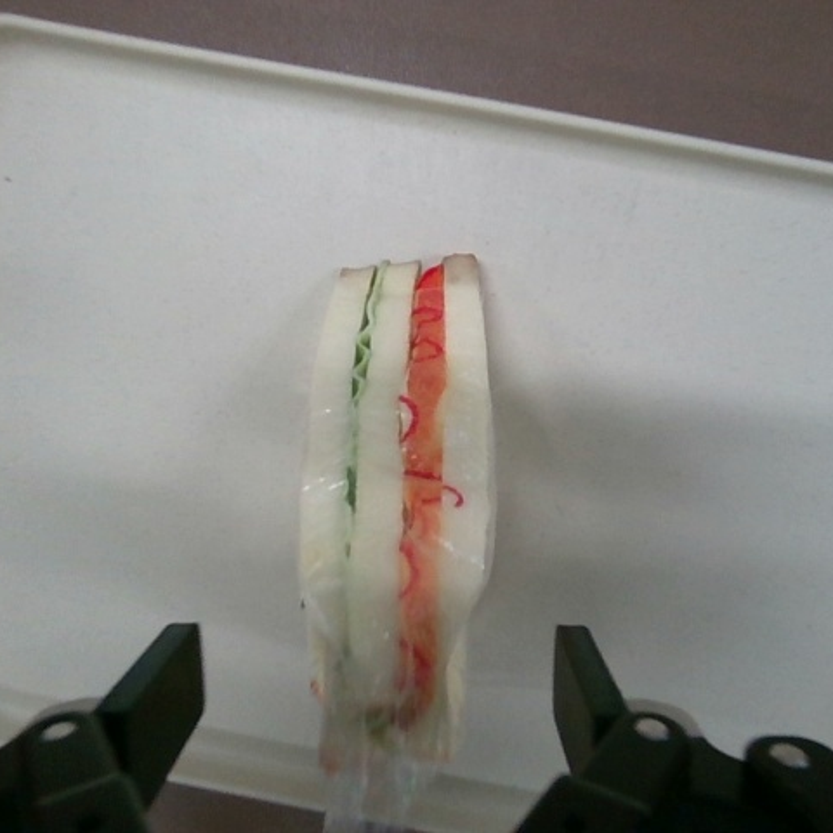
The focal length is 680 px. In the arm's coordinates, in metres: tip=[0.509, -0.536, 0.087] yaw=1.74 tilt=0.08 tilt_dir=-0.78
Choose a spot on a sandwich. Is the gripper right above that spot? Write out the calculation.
Sandwich: at (396, 523)
Spot straight below the gripper: (383, 641)
Error right in the image ≈ 0.003 m
Error up in the image ≈ 0.028 m
Image right, in the arm's axes = (cos(yaw), sin(yaw)) = (cos(1.74), sin(1.74)) = (-0.168, 0.986)
Image up, in the arm's axes = (-sin(yaw), cos(yaw)) = (-0.986, -0.168)
Move = error right × image right + error up × image up = 0.003 × (-0.168, 0.986) + 0.028 × (-0.986, -0.168) = (-0.028, -0.002) m
New position = tip + move = (0.509, -0.536) + (-0.028, -0.002) = (0.481, -0.538) m
Length of the move = √((-0.028)² + (-0.002)²) = 0.028 m
Lined up (within 0.02 m)? 0.028 ≥ 0.02, so no
